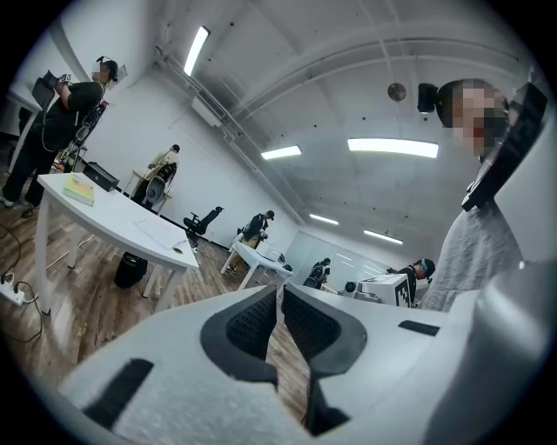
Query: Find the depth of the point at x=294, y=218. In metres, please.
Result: 6.470 m
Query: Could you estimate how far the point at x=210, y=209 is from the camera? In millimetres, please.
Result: 3788 mm
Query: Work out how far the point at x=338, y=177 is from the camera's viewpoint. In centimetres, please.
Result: 360.7 cm
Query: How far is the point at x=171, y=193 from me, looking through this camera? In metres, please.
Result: 2.920 m
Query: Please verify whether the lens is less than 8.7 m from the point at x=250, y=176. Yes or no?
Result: Yes
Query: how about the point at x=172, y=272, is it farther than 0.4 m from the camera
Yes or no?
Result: Yes
